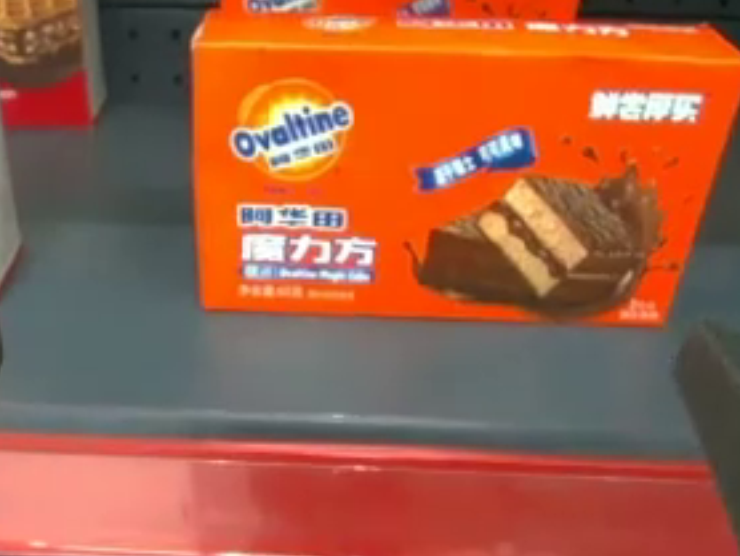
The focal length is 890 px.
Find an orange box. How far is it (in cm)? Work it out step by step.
Location: (456, 166)
Opposite edges: (194, 160), (713, 177)
Apparent size = √((713 − 194)² + (177 − 160)²) = 519 px
Real size ≈ 16.7 cm
Depth = focal length × real size ÷ apparent size = 890 × 16.7 ÷ 519 = 28.6 cm
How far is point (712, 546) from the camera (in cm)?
26.7
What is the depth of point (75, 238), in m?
0.366
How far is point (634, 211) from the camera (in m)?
0.289
